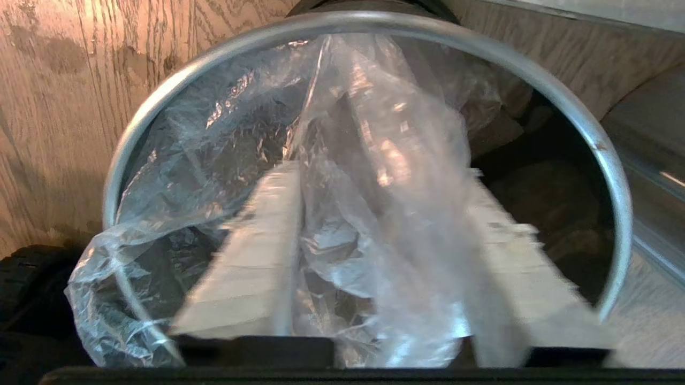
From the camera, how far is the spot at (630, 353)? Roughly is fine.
59 cm
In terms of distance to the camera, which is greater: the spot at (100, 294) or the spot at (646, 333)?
the spot at (646, 333)
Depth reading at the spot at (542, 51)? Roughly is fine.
37 cm
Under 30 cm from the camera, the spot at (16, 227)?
nope
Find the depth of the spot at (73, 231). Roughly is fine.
54 cm
